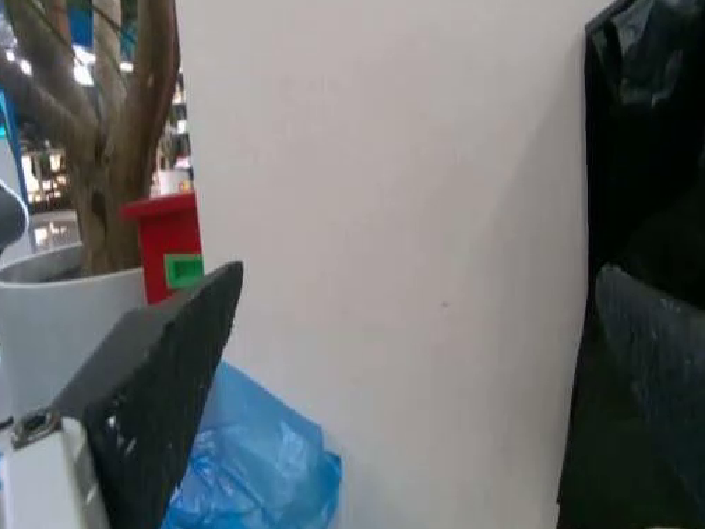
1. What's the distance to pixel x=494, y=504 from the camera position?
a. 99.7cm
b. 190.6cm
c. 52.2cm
c
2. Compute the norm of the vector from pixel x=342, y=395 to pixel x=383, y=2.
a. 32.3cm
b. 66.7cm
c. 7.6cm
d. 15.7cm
a
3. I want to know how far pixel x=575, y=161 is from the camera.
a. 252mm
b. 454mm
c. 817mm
b
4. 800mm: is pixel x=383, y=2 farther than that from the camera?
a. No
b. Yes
a
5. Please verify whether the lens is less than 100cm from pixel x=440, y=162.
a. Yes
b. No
a
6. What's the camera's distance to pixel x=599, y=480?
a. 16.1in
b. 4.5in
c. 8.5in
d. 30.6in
a
